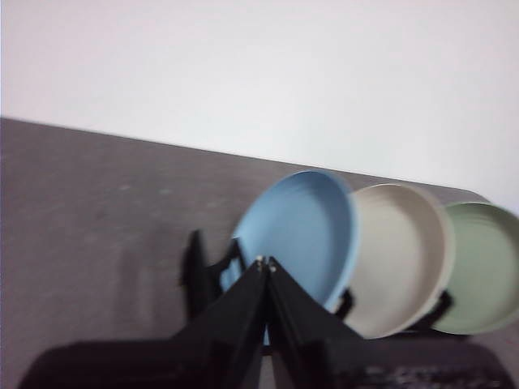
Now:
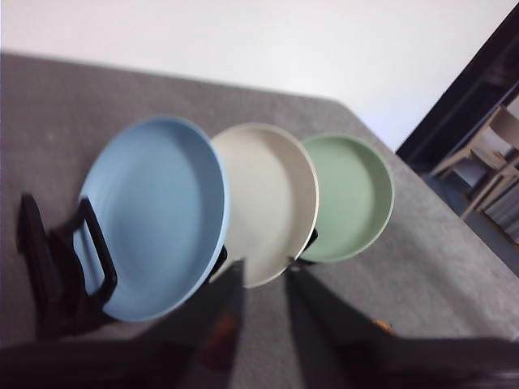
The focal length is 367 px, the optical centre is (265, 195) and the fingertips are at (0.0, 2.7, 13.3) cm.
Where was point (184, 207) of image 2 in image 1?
[317, 247]
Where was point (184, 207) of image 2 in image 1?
[316, 247]
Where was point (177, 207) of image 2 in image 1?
[310, 247]
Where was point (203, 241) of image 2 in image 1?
[328, 280]
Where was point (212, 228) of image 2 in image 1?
[337, 267]
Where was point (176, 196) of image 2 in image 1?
[311, 238]
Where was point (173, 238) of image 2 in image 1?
[304, 275]
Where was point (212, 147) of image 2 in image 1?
[348, 196]
